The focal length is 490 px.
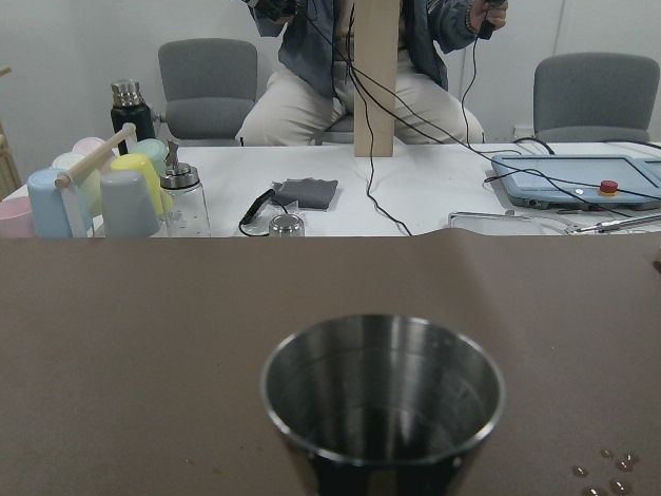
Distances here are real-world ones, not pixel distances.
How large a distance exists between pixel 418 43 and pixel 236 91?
102.0 centimetres

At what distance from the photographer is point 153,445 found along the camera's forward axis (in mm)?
355

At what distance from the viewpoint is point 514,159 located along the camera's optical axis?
106.8cm

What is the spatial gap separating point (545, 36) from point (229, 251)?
2.250 metres

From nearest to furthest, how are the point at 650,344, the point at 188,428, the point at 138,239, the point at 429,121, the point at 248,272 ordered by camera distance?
the point at 188,428 → the point at 650,344 → the point at 248,272 → the point at 138,239 → the point at 429,121

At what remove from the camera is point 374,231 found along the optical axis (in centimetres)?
85.9

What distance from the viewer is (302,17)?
4.558 feet

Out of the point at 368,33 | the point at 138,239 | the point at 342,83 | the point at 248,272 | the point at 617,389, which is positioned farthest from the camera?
the point at 342,83

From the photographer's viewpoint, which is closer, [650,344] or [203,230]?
[650,344]

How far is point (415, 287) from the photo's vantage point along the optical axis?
524 mm

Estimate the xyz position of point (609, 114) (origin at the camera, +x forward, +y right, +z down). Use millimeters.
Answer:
(1756, 1004, -479)

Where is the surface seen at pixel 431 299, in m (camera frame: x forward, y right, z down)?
(0.506, 0.105, 0.053)

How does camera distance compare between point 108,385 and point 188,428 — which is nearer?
point 188,428

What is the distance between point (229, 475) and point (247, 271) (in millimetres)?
259

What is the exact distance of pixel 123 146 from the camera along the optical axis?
81.8 cm

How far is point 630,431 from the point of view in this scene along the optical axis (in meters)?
0.359

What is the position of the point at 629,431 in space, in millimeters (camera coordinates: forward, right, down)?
(359, 221, 135)

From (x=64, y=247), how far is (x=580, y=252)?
2.060 ft

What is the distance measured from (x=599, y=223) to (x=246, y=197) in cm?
65.6

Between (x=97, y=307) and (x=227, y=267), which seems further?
(x=227, y=267)

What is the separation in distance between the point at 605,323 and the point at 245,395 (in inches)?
13.51

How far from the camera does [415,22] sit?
1.440 metres

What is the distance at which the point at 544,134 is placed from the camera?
5.780 feet
